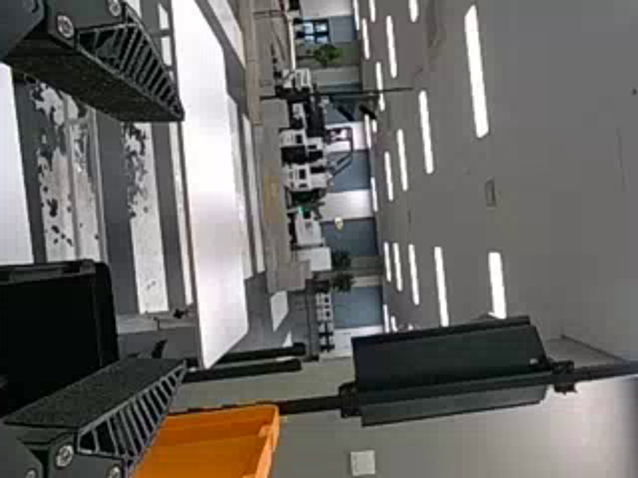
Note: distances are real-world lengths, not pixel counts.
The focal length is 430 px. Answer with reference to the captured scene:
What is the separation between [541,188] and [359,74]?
286.48 inches

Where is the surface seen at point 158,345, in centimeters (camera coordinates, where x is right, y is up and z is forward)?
(-95.9, -64.0, 264.4)

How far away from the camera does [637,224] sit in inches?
83.75

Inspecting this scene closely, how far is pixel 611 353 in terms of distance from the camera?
2454 millimetres

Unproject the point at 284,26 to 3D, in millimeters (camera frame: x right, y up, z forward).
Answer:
(-642, 3949, 8037)

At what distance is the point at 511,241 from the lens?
3.76 metres

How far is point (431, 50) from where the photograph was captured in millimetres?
5695

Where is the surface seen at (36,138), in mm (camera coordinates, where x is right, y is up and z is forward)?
(-1114, 399, 1759)

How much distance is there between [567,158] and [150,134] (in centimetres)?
273.1

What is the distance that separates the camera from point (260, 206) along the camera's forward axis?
6.64 metres

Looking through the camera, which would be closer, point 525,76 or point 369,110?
point 525,76

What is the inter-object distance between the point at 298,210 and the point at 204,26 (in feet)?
24.94

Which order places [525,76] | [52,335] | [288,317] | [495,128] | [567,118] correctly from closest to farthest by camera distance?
[52,335] < [567,118] < [525,76] < [495,128] < [288,317]

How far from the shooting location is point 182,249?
3243 mm

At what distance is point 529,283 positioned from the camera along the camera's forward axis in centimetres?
346.2

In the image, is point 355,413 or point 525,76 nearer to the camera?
point 355,413

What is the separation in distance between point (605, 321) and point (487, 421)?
0.98 metres

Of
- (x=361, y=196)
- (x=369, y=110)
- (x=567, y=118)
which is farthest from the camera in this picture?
(x=361, y=196)

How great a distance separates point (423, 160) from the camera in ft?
22.31

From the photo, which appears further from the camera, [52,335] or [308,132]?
[308,132]

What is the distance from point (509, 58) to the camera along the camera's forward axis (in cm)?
346.0

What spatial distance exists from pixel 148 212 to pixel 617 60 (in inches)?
109.22

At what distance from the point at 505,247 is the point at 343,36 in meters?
7.25
